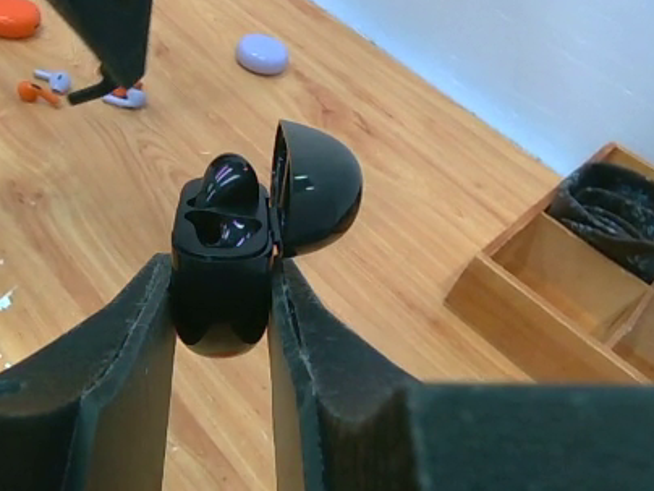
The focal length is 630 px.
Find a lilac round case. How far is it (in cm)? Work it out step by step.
Position in the image: (261, 54)
Edge pixels: (237, 55), (287, 55)
Size in pixels = 287 - 237 = 50 px
True size ≈ 4.6 cm
Distance from the camera = focal length · true size / size in pixels = 630 · 4.6 / 50 = 58.0 cm
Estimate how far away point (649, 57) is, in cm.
53.0
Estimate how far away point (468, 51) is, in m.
0.648
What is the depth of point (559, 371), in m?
0.371
